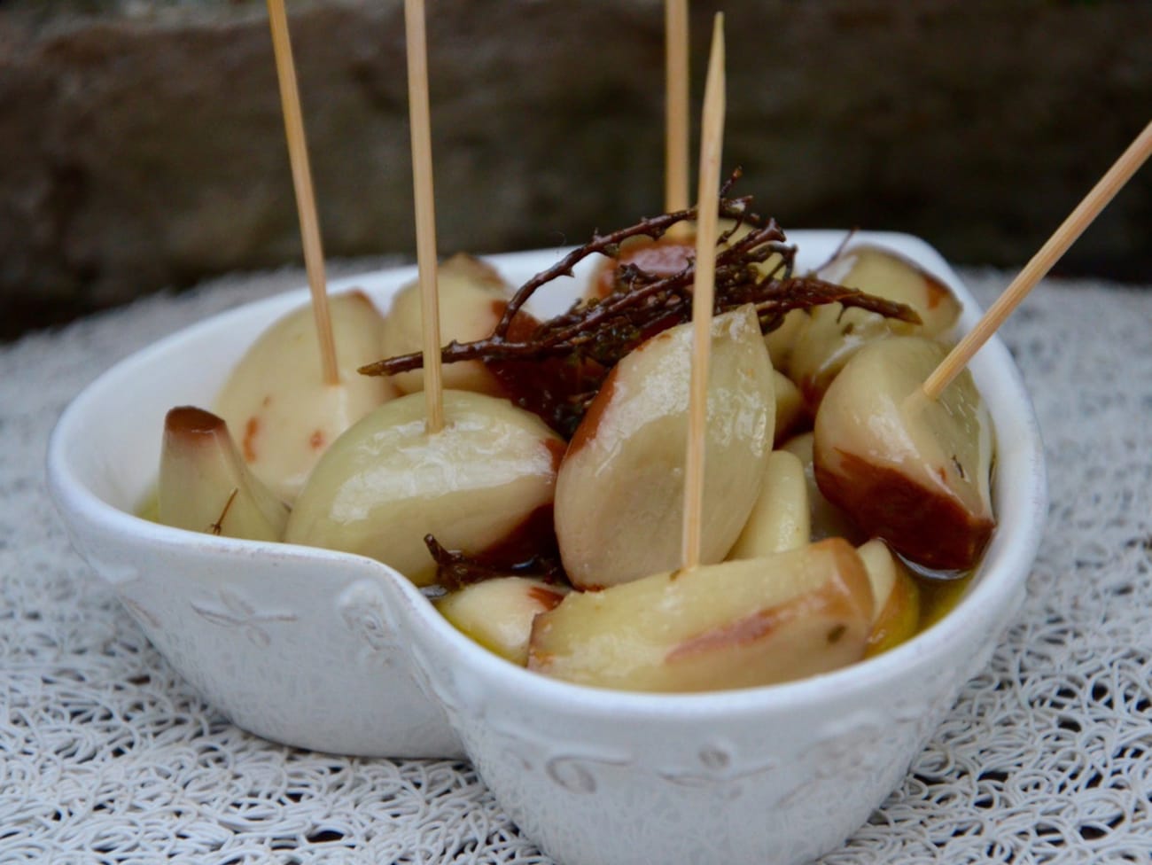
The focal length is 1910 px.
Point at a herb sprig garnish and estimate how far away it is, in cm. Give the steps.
Location: (636, 310)
Endpoints: (360, 370), (913, 310)
Size in the image = √((913 − 360)² + (370 − 310)²) = 556 px
Actual size ≈ 6.0 cm
Distance = focal length × actual size / size in the image = 1910 × 6.0 / 556 = 20.6 cm
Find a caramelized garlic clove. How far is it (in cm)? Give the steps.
Location: (714, 626)
Endpoints: (531, 650), (870, 602)
Size in the image = √((870 − 531)² + (650 − 602)²) = 342 px
Actual size ≈ 3.1 cm
Distance = focal length × actual size / size in the image = 1910 × 3.1 / 342 = 17.3 cm
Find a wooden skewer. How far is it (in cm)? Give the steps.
Location: (705, 289)
Endpoints: (691, 565), (719, 12)
Size in the image = √((719 − 691)² + (565 − 12)²) = 554 px
Actual size ≈ 5.0 cm
Distance = focal length × actual size / size in the image = 1910 × 5.0 / 554 = 17.2 cm
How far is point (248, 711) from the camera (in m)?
0.209
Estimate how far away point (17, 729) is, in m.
0.216
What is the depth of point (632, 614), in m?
0.175
